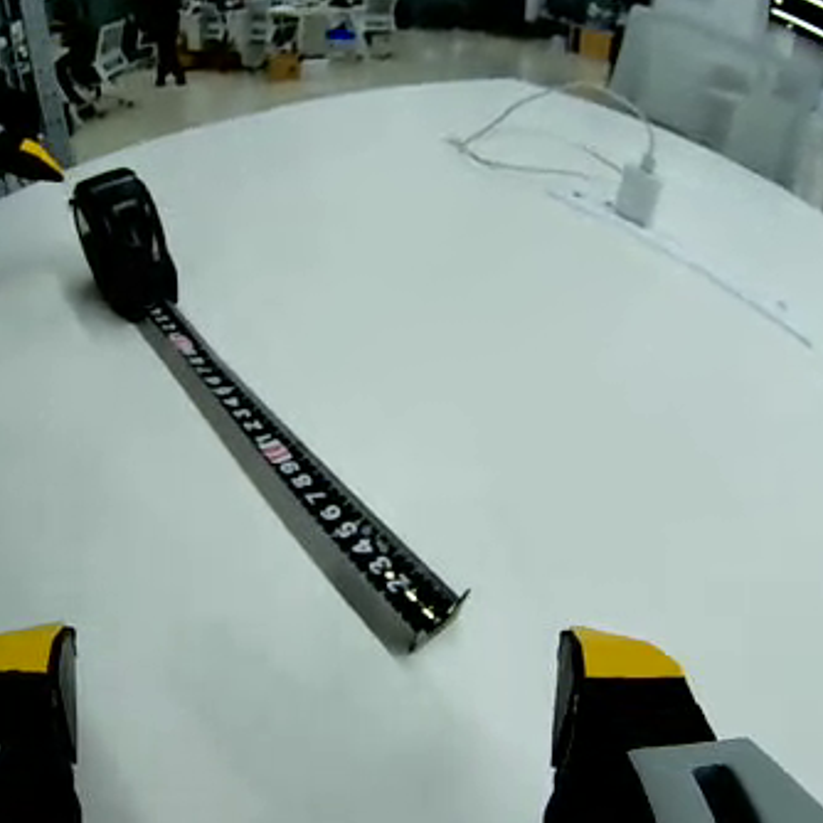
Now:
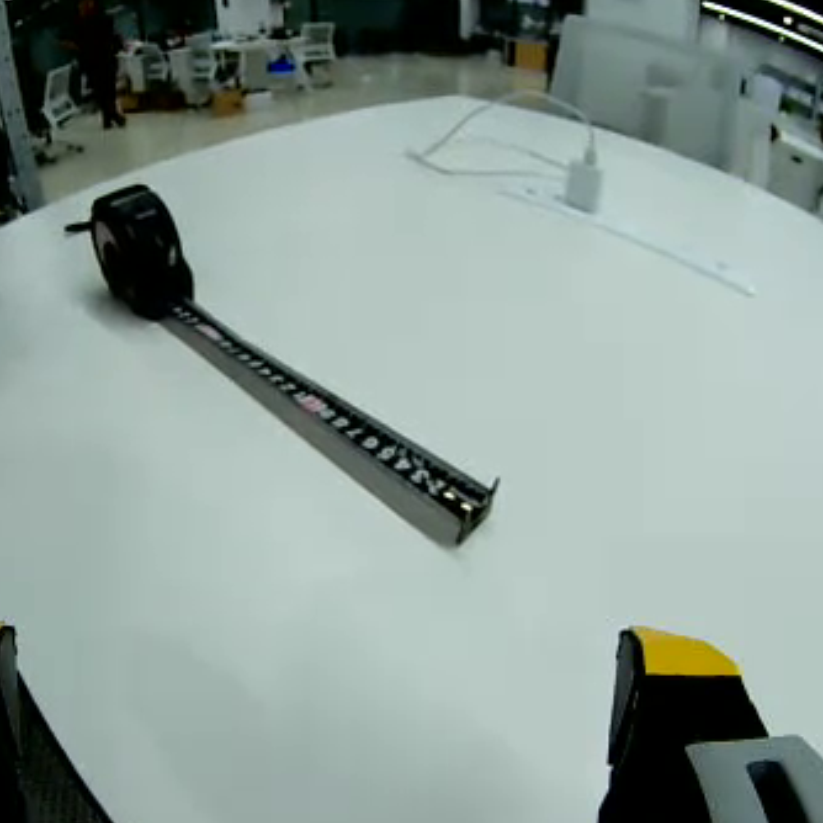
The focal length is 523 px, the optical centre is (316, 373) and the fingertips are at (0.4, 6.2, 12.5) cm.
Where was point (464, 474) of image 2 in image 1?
[433, 573]
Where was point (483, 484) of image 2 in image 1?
[452, 591]
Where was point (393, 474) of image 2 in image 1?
[348, 558]
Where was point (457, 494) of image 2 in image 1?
[419, 596]
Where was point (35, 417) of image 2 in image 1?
[0, 419]
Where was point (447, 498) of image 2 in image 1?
[407, 600]
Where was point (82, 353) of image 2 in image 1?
[55, 351]
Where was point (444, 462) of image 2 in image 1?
[412, 553]
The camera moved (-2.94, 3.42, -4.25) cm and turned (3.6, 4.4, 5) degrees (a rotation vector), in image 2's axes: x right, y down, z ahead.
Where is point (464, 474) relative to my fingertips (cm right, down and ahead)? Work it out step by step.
Same point in image 1: (433, 573)
Lens distortion: small
Without the rotation = (433, 573) rotated by (-3.6, -4.4, -5) degrees = (412, 599)
Shift in y = 599 - 474 = 125 px
Pixels from centre = 599 - 373 = 226 px
Depth = (focal length * move down - pixels from centre * move ahead) / shift = (523 * 3.42 - 226 * (-4.25)) / 125 = (1788.66 - (-960.5)) / 125 = 2749.16 / 125 = 22.0 cm
Right of the camera ≈ 6.5 cm
Down from the camera ≈ 4.4 cm
Offset = (right, down, depth) - fingertips = (6.5, 4.4, 22.0) - (0.4, 6.2, 12.5) = (6.1, -1.8, 9.5) cm
Between the fingers? no
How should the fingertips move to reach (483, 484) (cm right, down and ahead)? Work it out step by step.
Same point in image 1: (452, 591)
Lens distortion: significant, but it mostly cancels in the depth
Without the rotation = (452, 591) rotated by (-3.6, -4.4, -5) degrees = (433, 615)
Shift in y = 615 - 484 = 131 px
Pixels from centre = 615 - 373 = 242 px
Depth = (focal length * move down - pixels from centre * move ahead) / shift = (523 * 3.42 - 242 * (-4.25)) / 131 = (1788.66 - (-1028.5)) / 131 = 2817.16 / 131 = 21.5 cm
Right of the camera ≈ 7.2 cm
Down from the camera ≈ 4.8 cm
Offset = (right, down, depth) - fingertips = (7.2, 4.8, 21.5) - (0.4, 6.2, 12.5) = (6.8, -1.4, 9.0) cm
Between the fingers? no
